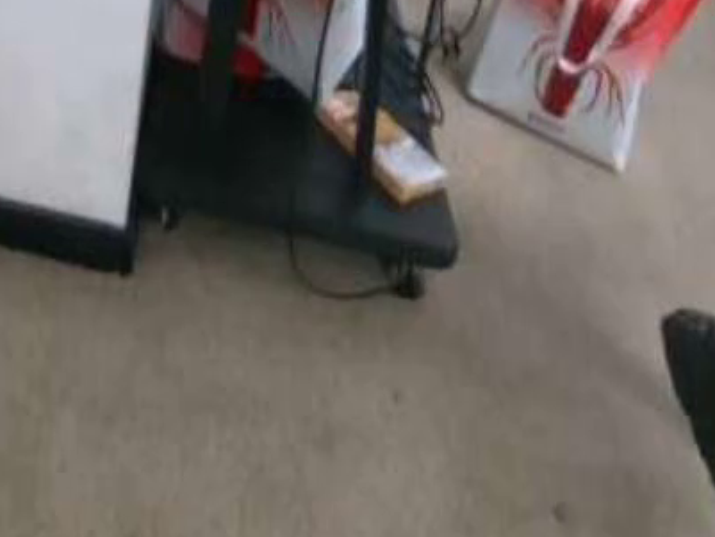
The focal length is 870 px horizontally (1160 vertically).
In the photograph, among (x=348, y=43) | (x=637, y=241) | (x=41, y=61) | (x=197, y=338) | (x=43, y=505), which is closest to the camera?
(x=43, y=505)

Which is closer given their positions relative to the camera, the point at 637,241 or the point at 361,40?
the point at 361,40

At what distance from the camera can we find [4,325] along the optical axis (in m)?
0.88

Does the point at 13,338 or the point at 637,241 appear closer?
the point at 13,338

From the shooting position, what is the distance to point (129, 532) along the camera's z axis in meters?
0.77

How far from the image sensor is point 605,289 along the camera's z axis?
52.09 inches

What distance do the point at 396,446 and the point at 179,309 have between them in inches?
10.76

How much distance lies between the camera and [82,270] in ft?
3.21

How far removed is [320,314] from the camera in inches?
42.09

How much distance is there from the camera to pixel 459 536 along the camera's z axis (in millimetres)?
912

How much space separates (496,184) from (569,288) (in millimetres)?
195

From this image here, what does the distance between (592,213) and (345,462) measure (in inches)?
27.69

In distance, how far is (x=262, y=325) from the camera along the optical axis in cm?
102.3

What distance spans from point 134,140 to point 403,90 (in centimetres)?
52.2

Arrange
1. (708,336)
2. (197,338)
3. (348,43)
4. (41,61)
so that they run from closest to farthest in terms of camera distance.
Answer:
(708,336) → (41,61) → (197,338) → (348,43)

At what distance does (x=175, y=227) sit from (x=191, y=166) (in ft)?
0.23

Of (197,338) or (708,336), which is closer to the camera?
(708,336)

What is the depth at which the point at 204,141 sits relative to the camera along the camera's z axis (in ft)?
3.50

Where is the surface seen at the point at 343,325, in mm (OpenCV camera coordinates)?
(-20, 54, 1073)

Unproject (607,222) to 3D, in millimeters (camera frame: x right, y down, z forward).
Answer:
(394, -54, 1463)

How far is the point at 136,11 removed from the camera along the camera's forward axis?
86.3 centimetres

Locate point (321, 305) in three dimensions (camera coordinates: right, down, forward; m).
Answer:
(-0.047, 0.036, 1.081)

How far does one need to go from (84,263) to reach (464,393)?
1.534 ft
